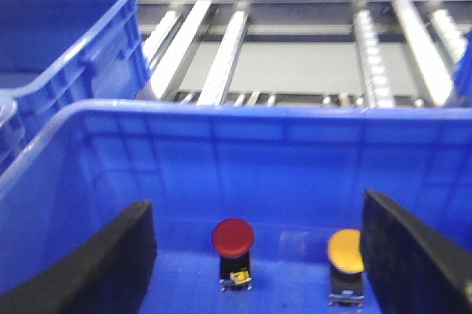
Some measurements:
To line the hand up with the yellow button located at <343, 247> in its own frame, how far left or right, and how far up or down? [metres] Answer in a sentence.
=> To center the yellow button located at <343, 247> on the tool axis, the gripper moves 0.077 metres to the right and 0.150 metres down.
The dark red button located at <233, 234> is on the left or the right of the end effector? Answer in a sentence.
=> To bring the tool in line with the dark red button located at <233, 234>, nudge it left.
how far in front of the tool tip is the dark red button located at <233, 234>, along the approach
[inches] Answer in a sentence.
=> For the fingertips to be even with the dark red button located at <233, 234>, the arm must advance 7.8 inches.
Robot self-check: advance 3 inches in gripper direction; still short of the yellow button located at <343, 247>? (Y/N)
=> Y.
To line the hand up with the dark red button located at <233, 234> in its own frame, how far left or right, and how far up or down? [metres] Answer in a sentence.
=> Aligning the claw with the dark red button located at <233, 234> in the gripper's own frame takes 0.019 metres to the left and 0.153 metres down.
